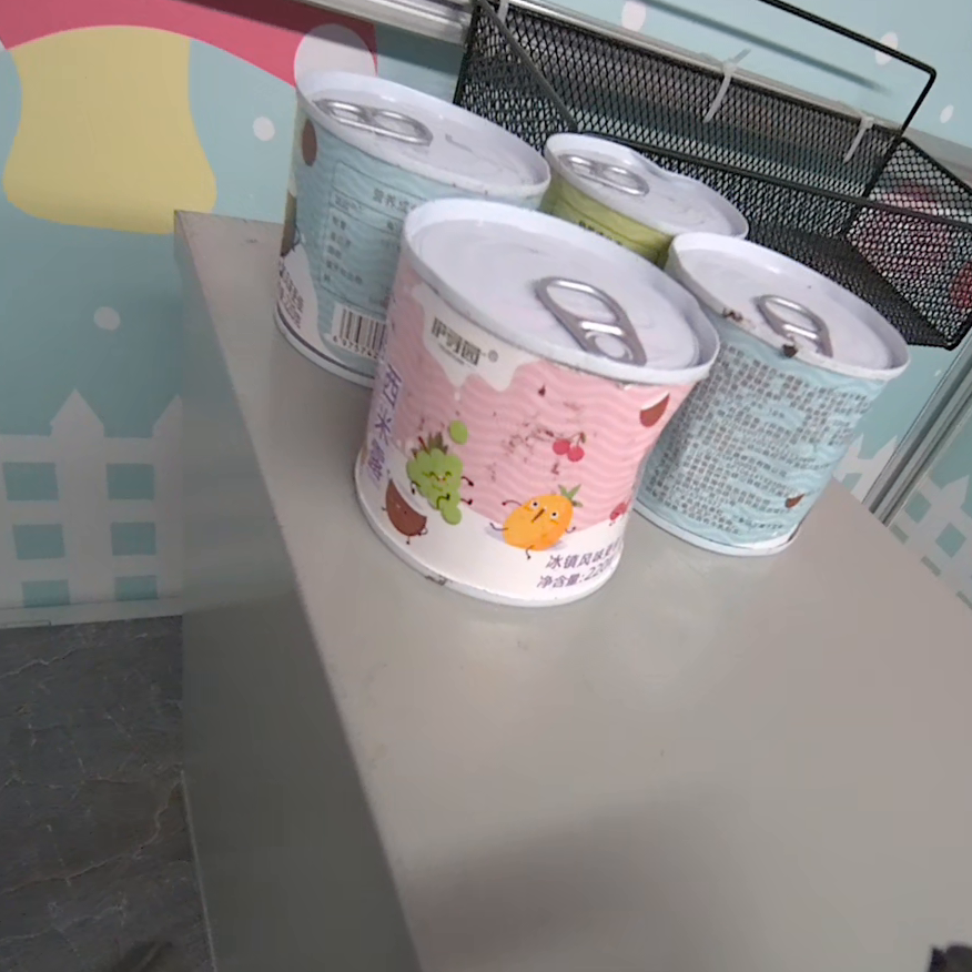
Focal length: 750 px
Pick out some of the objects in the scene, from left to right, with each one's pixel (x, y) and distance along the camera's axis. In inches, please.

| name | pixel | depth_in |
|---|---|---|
| light blue can | [370, 151] | 7.5 |
| pink can | [532, 365] | 5.6 |
| green can | [609, 189] | 9.6 |
| light blue can | [801, 361] | 7.4 |

